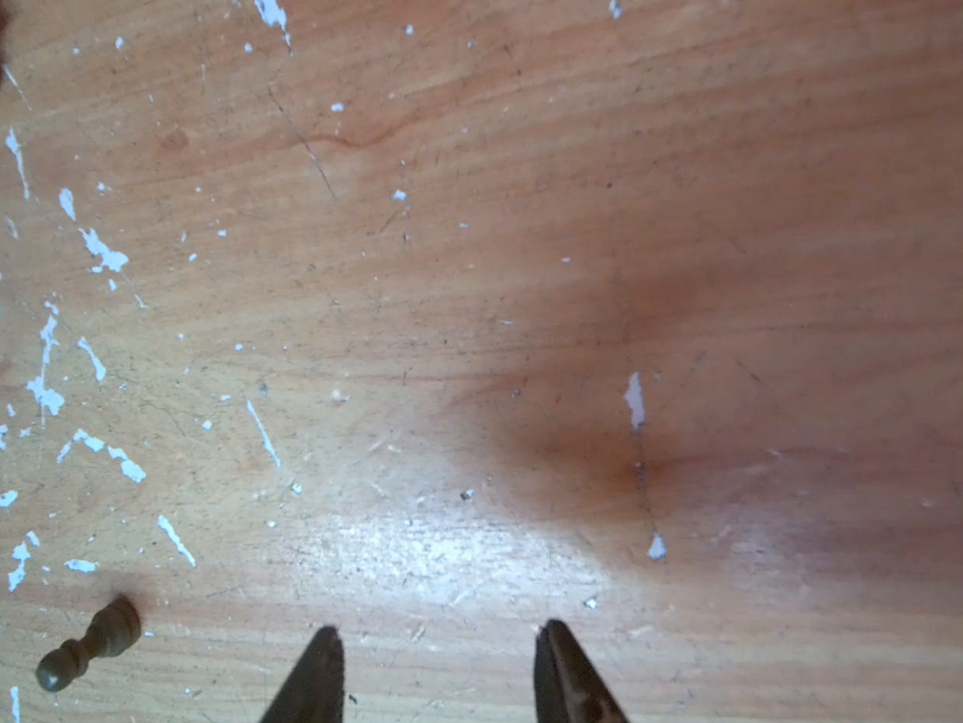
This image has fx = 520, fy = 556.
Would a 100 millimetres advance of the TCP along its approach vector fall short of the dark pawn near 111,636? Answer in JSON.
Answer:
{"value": false}
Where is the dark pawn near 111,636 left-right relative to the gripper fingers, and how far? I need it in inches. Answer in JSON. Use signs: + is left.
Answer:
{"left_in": 4.4}
